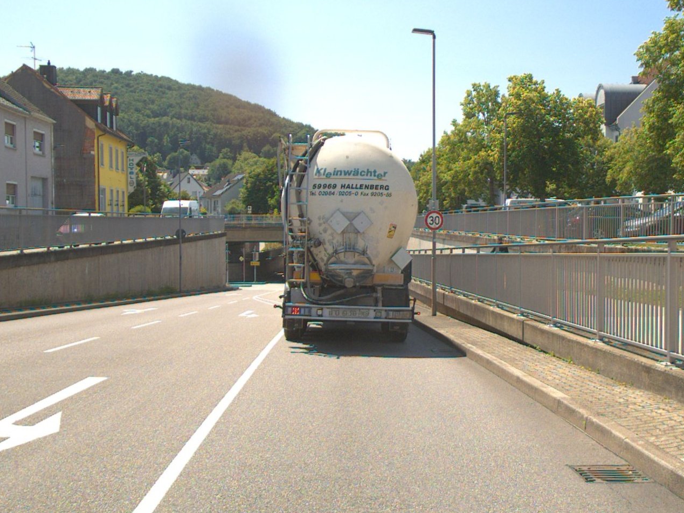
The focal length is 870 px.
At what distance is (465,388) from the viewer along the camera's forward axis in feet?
35.1

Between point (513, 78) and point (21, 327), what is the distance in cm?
2649

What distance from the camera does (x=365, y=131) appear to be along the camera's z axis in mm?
16002

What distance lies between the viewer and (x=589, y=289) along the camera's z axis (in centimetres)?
1189

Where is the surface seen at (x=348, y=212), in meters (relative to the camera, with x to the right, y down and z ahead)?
(0.12, -0.73, 15.25)

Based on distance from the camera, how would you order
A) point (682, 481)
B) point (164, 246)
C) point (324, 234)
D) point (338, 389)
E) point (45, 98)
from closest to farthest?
point (682, 481) < point (338, 389) < point (324, 234) < point (164, 246) < point (45, 98)

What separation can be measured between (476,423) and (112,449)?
3.39 m

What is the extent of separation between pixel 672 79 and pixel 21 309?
69.0 feet

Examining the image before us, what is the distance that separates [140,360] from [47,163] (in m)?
42.2

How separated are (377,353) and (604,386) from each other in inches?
248

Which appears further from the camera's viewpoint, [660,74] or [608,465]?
[660,74]

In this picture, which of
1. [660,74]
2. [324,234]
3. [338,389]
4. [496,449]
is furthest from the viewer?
[660,74]

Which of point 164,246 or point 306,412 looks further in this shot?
point 164,246

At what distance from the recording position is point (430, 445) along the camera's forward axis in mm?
7260

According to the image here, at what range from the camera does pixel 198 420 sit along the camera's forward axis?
8436mm

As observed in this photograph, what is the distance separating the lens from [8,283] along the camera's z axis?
25.3 meters

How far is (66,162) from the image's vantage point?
64.6 m

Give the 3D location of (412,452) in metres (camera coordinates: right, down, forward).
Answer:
(0.58, 1.53, 7.11)

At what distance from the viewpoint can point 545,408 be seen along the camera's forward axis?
362 inches

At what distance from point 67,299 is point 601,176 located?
51.5 m

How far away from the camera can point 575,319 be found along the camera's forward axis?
495 inches

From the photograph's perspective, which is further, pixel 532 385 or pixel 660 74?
pixel 660 74

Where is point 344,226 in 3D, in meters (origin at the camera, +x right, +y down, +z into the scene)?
(0.05, -0.50, 15.19)
